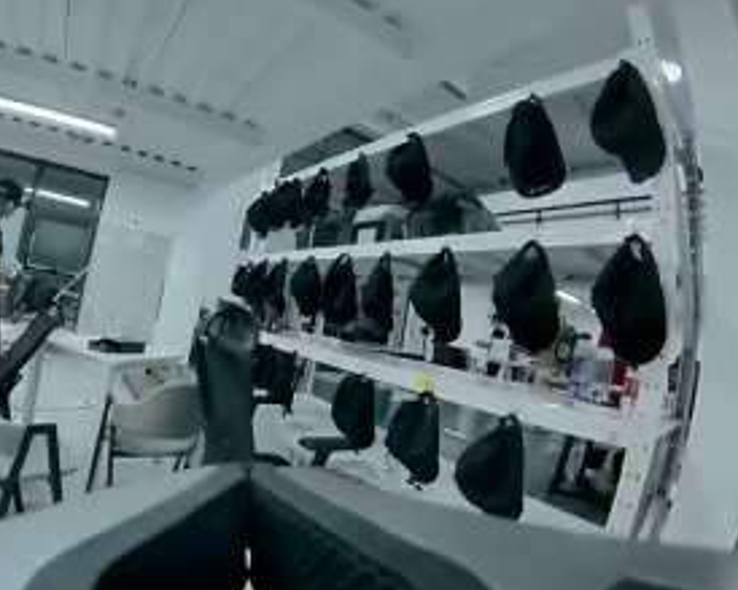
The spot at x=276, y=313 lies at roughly one hundred ninety-four centimetres from the camera.
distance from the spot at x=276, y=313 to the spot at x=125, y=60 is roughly two hundred forty-eight centimetres
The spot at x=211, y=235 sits four hundred eighty-six centimetres from the camera.
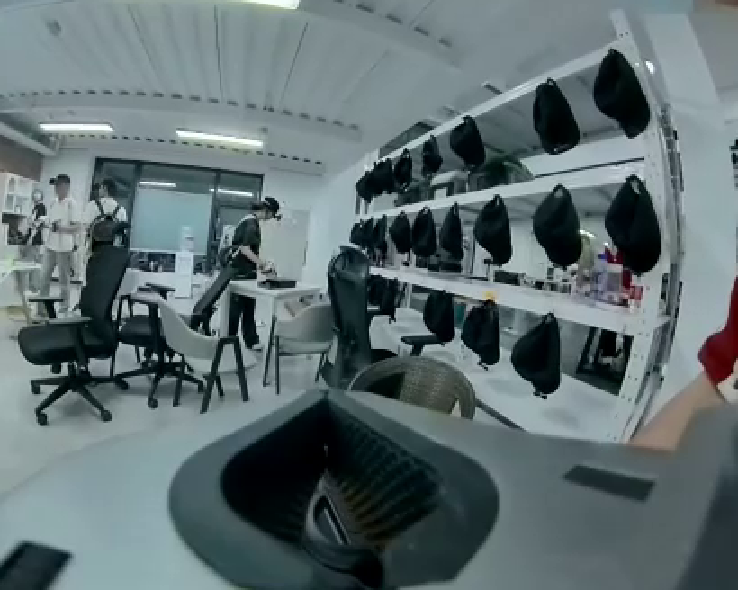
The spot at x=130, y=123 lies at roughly two hundred seventy centimetres from the camera.
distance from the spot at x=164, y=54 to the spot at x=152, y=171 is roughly three hundred sixteen centimetres
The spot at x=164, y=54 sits one hundred fifty-four centimetres from the camera.
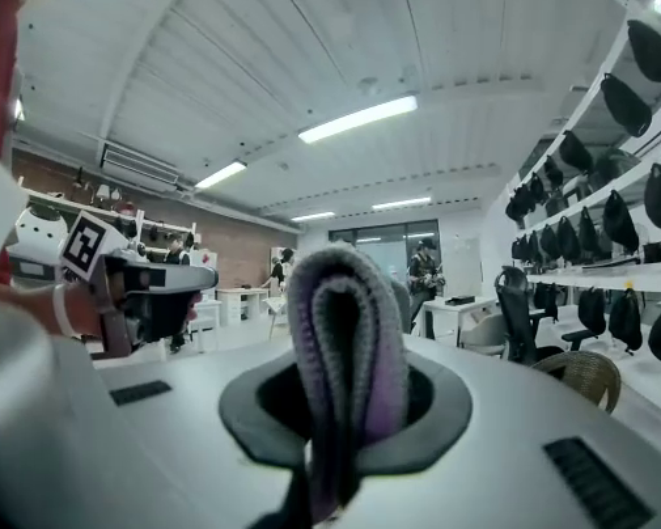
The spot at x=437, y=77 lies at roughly one hundred eighteen centimetres from the camera.
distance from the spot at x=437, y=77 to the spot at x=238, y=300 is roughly five hundred twenty-five centimetres
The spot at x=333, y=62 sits one hundred eighteen centimetres from the camera.
